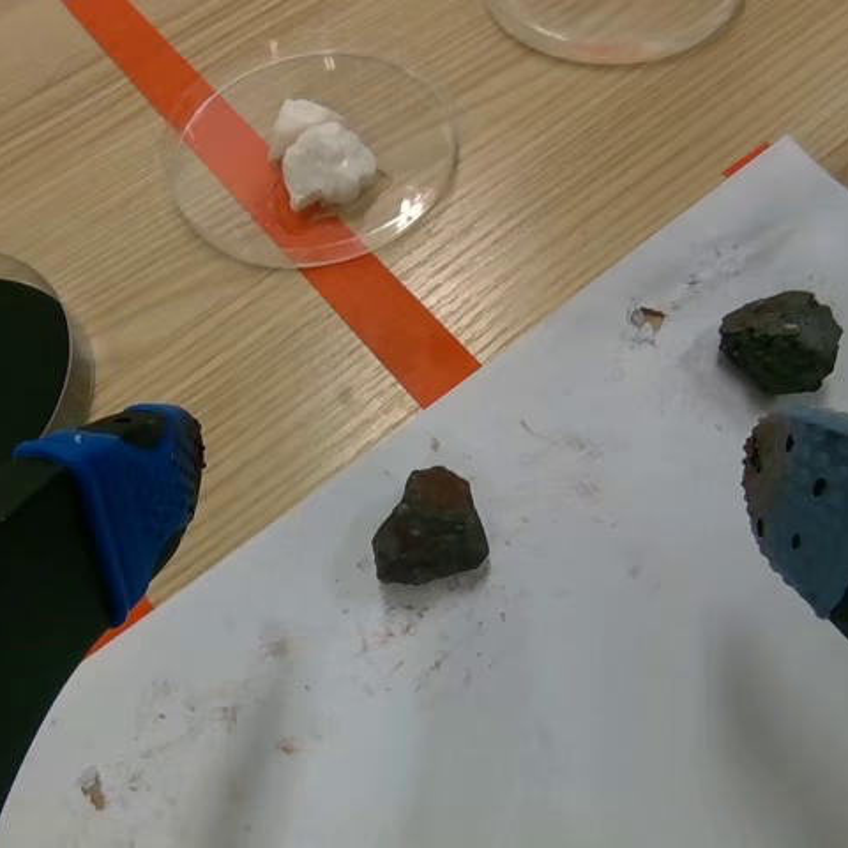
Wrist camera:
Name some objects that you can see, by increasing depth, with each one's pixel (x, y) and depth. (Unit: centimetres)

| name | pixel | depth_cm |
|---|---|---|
| dark brown rock | [437, 530] | 14.5 |
| dark brown rock | [787, 341] | 16.2 |
| white rock | [327, 163] | 19.9 |
| white rock | [295, 117] | 20.8 |
| clear glass dish | [221, 181] | 21.6 |

